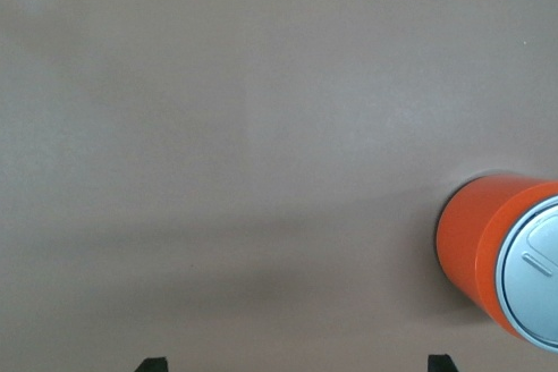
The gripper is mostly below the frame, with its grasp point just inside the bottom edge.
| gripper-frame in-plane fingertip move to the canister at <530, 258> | 21cm right and 3cm down |
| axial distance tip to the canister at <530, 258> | 26cm |
